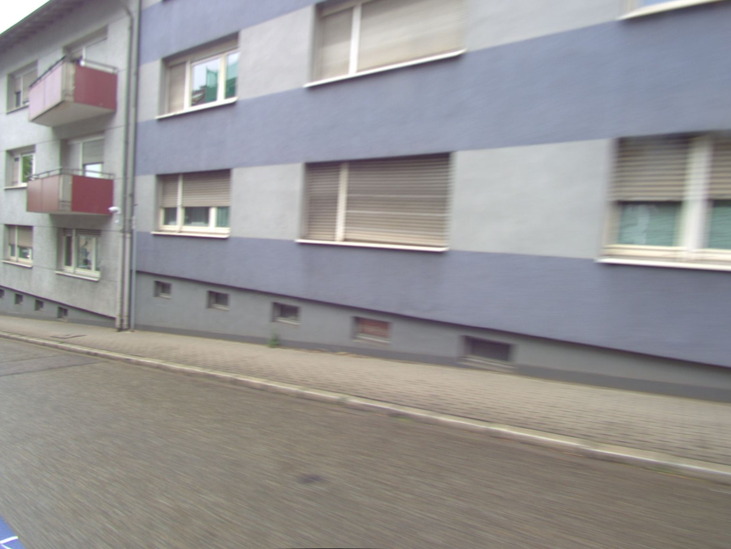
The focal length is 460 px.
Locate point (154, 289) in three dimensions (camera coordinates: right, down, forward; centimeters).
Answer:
(-540, 38, 1132)

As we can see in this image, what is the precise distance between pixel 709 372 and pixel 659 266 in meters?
1.21

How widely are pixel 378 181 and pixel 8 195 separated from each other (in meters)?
16.4

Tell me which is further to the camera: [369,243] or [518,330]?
[369,243]

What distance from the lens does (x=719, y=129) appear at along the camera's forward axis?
5270 millimetres

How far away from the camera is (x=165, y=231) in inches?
439

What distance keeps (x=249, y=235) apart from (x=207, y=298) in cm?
201

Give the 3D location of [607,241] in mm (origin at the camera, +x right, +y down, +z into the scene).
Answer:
(2913, -388, 5741)

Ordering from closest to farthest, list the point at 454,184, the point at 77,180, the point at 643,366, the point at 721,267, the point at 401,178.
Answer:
the point at 721,267 → the point at 643,366 → the point at 454,184 → the point at 401,178 → the point at 77,180

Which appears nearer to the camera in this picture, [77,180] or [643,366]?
[643,366]

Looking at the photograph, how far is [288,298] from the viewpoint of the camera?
8.66 meters

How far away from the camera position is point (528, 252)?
20.3 feet

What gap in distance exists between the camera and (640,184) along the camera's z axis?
5751mm

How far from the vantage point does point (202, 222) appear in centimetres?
1073

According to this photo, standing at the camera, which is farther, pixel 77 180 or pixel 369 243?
pixel 77 180

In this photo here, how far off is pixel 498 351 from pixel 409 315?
54.6 inches

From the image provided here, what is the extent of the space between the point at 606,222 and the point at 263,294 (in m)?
6.01

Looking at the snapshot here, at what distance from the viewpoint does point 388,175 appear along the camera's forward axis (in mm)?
7559

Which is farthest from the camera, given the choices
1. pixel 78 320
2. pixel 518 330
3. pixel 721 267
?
pixel 78 320

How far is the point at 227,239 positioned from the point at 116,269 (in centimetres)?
465

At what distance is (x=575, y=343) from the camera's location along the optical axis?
5963mm

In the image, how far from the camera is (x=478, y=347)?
708cm

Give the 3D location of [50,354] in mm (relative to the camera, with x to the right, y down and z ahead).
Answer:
(-6841, 1690, 9440)
